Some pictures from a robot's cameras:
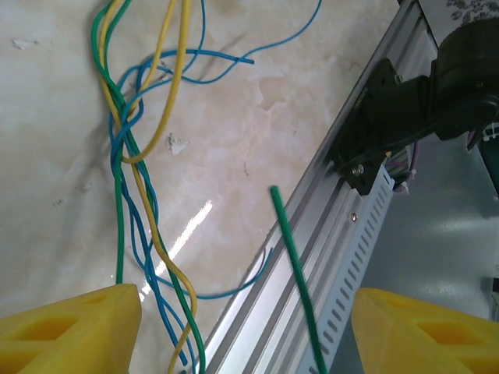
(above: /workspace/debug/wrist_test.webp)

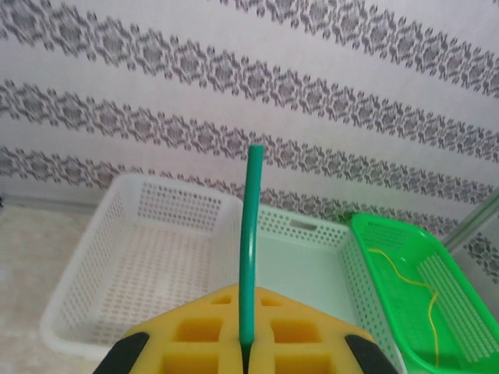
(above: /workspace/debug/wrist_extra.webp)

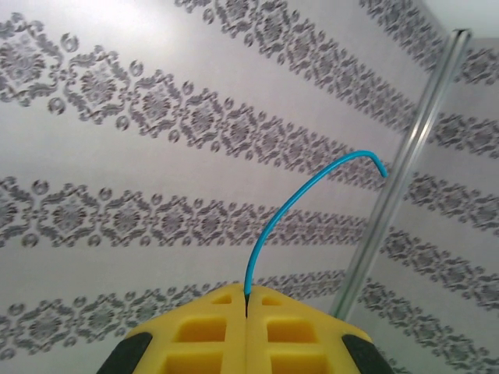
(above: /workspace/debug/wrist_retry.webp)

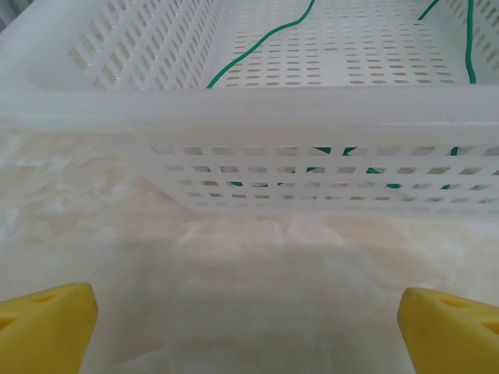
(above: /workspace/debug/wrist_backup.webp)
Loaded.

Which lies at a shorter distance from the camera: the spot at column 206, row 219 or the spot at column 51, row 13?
the spot at column 51, row 13

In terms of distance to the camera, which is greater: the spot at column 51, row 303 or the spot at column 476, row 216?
the spot at column 476, row 216

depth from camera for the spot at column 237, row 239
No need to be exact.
~166 mm

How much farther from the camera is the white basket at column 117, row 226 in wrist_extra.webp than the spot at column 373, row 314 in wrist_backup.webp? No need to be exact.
445 mm

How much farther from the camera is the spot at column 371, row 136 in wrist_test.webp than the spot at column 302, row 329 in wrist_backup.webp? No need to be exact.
207 mm

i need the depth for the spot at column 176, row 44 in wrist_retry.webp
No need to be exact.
~317 mm

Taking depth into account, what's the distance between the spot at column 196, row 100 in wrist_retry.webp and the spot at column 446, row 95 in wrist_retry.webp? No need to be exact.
~575 mm

